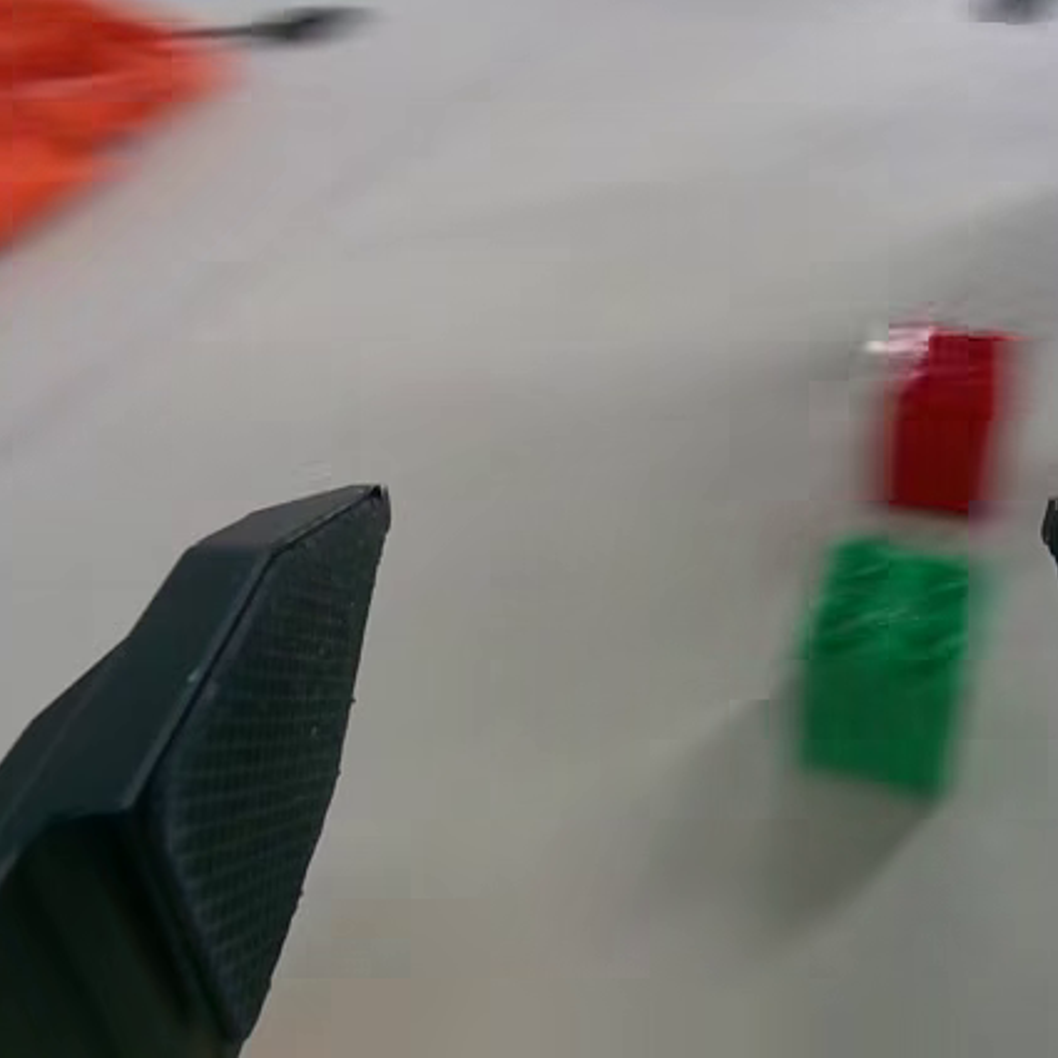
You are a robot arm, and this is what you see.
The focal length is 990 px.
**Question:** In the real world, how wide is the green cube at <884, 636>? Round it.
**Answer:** 3 centimeters

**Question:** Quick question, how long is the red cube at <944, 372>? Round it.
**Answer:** 5 centimeters

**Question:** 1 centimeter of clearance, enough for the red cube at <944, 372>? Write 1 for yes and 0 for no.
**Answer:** 0

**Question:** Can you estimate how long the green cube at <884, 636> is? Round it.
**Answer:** 5 centimeters

